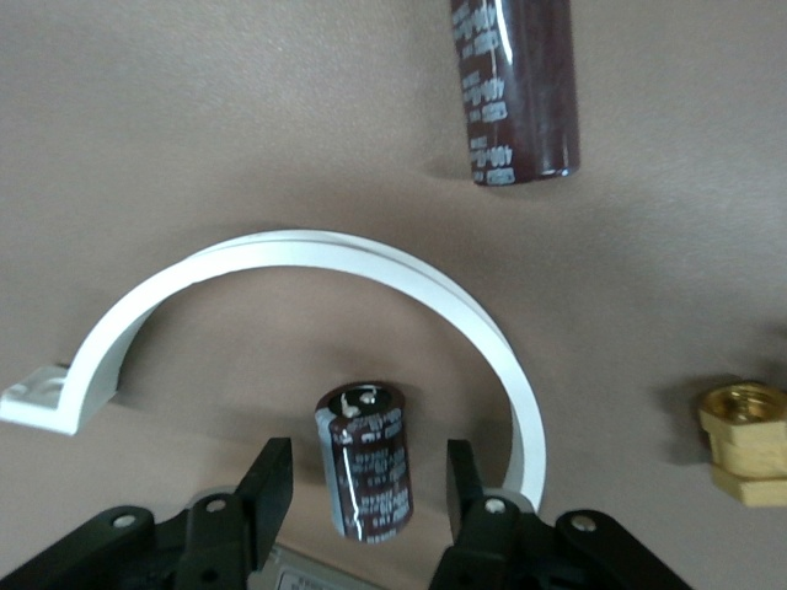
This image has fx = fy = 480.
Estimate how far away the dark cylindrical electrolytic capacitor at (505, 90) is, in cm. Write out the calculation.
Real size ~ 3.0 cm
Edge pixels: (462, 93), (575, 86)
Apparent size = sqrt((575 - 462)**2 + (93 - 86)**2) = 113 px
Distance = focal length * real size / apparent size = 480 * 3.0 / 113 = 12.7 cm
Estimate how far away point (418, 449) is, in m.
0.18
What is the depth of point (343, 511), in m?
0.15
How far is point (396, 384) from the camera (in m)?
0.17
